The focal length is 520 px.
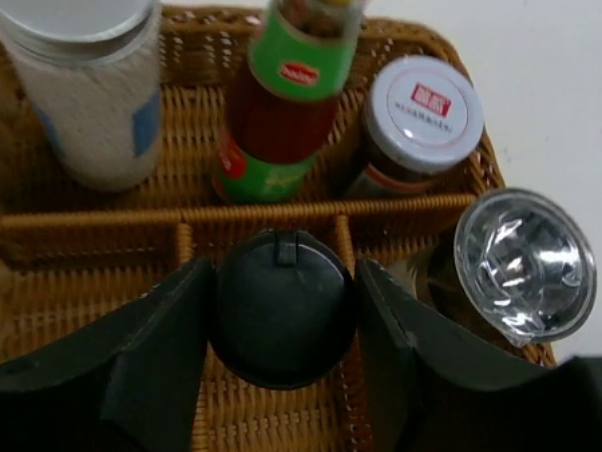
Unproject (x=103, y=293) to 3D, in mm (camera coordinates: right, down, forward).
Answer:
(-108, 37, 286)

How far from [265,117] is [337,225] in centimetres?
8.4

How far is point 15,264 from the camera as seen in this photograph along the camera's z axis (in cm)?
27.1

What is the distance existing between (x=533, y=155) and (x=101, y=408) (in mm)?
406

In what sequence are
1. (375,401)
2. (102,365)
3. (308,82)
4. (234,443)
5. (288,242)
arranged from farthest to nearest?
(234,443), (308,82), (288,242), (375,401), (102,365)

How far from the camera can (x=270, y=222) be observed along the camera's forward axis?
276mm

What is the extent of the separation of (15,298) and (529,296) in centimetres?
24.8

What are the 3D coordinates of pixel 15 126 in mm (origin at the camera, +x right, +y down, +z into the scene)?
(-164, -57, 295)

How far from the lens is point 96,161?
260mm

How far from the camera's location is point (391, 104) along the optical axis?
0.850ft

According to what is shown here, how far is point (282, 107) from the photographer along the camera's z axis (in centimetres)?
21.2

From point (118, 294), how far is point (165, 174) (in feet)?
0.26

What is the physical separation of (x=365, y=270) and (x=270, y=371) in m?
0.03

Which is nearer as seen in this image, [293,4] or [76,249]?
[293,4]

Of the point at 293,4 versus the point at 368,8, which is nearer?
the point at 293,4

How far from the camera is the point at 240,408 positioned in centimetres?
28.4

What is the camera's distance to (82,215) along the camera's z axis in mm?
244

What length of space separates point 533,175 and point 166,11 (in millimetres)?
289

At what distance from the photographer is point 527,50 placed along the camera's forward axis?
1.463 feet

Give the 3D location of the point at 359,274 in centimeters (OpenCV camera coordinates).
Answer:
(1.5, 1.2, 13.5)

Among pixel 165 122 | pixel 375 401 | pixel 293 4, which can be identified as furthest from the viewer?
pixel 165 122

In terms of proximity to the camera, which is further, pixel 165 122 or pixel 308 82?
pixel 165 122

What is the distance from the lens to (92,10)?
17.4 centimetres
